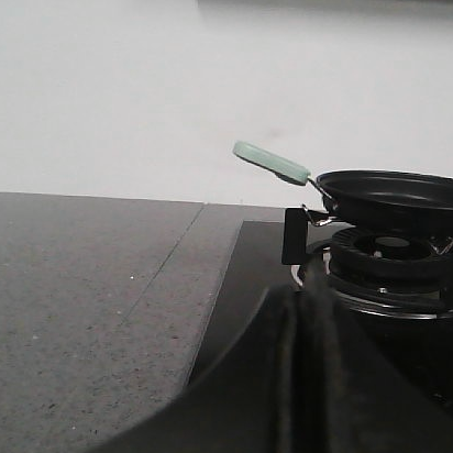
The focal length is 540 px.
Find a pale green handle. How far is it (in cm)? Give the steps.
Position in the image: (269, 161)
Edges: (234, 144), (309, 181)
Size in pixels = √((309 - 234)² + (181 - 144)²) = 84 px
True size ≈ 6.6 cm
Depth = focal length · true size / size in pixels = 540 · 6.6 / 84 = 42.4 cm
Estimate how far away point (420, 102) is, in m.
0.719
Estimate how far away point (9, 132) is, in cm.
71.0
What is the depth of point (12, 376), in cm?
31.2
